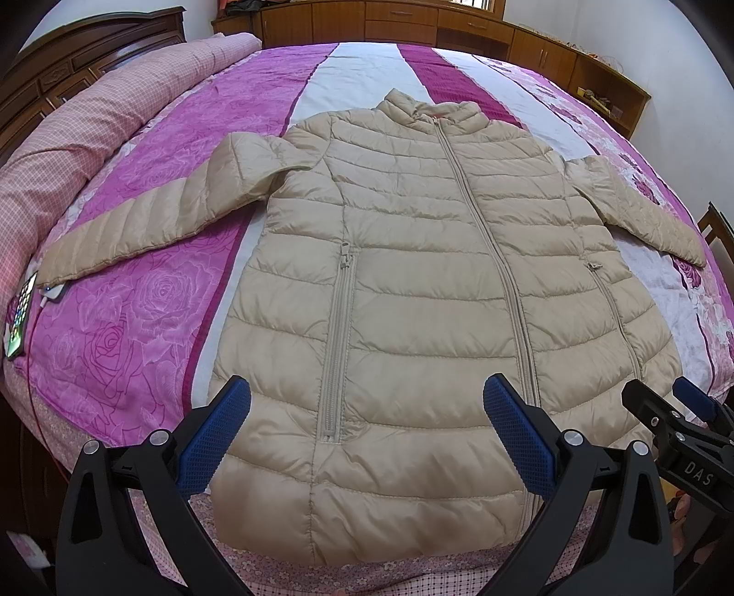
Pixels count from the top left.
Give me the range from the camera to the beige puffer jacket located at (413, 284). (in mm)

210

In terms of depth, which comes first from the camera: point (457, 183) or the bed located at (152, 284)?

bed located at (152, 284)

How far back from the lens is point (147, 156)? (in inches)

15

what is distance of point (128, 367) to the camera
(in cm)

18

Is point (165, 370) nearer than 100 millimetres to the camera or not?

No.

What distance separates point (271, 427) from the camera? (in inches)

6

